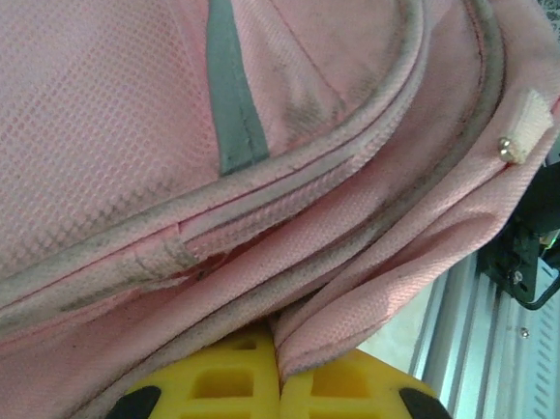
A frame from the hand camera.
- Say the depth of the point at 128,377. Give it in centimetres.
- It's about 7.0 cm away.
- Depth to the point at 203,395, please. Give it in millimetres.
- 71 mm from the camera.
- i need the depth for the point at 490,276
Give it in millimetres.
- It's 359 mm away.
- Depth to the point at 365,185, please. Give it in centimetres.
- Maybe 7.7 cm.
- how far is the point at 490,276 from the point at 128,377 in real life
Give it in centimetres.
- Close to 36.9 cm.
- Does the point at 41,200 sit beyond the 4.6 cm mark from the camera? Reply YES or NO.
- YES.
